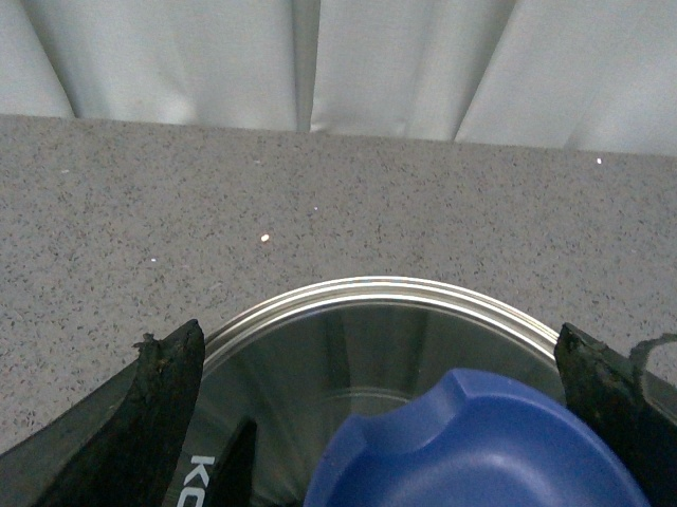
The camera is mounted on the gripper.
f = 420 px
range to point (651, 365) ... 24.4 cm.
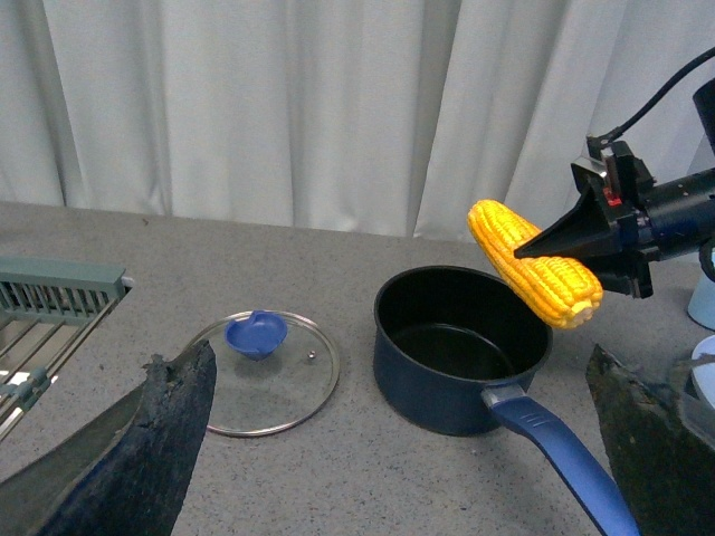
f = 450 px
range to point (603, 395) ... 9.3 cm.
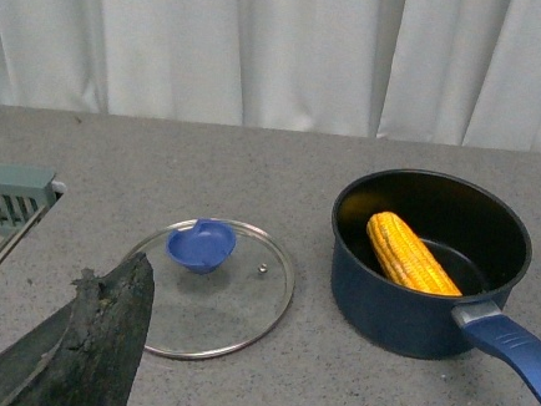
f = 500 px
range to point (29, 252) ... 52.6 cm.
